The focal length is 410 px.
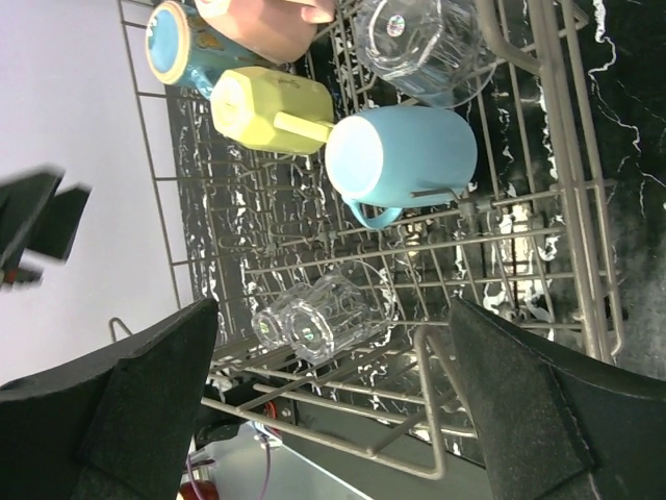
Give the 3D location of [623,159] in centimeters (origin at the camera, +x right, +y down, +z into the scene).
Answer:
(21.0, -6.9, 29.6)

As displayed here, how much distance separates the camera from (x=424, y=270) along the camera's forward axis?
1.434ft

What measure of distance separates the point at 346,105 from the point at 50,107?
60.2 centimetres

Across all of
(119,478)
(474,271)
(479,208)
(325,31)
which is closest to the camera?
(119,478)

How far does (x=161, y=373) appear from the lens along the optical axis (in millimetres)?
103

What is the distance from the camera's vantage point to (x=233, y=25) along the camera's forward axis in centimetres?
38.1

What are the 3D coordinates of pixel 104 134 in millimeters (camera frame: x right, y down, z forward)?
(-460, -236, 799)

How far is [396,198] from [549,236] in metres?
0.14

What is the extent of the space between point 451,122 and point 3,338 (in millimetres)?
821

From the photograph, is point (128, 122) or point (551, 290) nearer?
point (551, 290)

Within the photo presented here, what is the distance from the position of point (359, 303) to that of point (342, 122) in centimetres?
17.8

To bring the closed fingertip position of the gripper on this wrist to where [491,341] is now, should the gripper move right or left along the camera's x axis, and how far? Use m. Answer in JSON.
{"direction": "right", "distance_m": 0.043}

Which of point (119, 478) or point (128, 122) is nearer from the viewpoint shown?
point (119, 478)

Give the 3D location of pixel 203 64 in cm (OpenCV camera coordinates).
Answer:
(-14.5, -20.6, 43.8)

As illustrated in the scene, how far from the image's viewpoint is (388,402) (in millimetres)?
508

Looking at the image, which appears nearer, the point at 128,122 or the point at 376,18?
the point at 376,18

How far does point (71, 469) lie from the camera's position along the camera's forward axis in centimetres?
6.8

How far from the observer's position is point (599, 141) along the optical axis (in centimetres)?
30.4

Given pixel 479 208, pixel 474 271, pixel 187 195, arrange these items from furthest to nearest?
pixel 187 195 > pixel 474 271 > pixel 479 208

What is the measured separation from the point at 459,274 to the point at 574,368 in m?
0.33

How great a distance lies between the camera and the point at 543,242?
13.58 inches

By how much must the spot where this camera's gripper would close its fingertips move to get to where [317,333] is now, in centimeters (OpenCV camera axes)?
(-1.6, 5.4, 22.8)

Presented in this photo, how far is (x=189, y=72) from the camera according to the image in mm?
440

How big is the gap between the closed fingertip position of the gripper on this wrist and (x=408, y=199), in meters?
0.18

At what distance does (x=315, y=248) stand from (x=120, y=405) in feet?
1.57

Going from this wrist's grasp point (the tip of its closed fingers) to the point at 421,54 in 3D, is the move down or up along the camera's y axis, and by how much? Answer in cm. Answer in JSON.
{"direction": "up", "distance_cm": 14.8}

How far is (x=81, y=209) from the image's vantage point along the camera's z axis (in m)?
0.39
